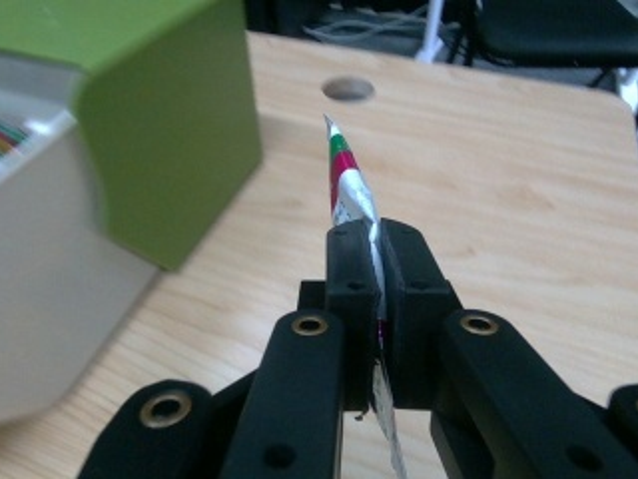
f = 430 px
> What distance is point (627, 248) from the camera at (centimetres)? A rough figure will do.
27
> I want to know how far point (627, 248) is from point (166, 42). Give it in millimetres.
293
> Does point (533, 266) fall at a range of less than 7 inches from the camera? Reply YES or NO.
NO
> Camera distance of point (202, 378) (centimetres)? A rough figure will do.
22
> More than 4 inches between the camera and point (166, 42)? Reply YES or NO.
YES
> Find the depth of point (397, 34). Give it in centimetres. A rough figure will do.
193
